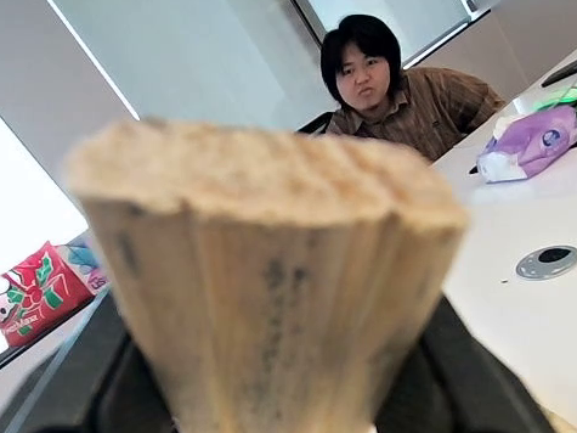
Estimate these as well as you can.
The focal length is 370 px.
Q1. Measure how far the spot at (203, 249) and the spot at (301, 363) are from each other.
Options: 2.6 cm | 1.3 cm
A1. 2.6 cm

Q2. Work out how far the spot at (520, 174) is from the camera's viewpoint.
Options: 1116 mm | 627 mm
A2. 627 mm

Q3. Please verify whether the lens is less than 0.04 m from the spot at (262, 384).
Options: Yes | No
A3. No

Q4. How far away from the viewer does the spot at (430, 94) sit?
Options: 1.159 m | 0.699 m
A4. 1.159 m

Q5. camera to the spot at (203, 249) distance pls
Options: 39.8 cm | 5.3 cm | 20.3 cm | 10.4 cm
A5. 5.3 cm

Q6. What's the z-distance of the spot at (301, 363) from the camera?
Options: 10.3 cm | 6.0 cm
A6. 6.0 cm

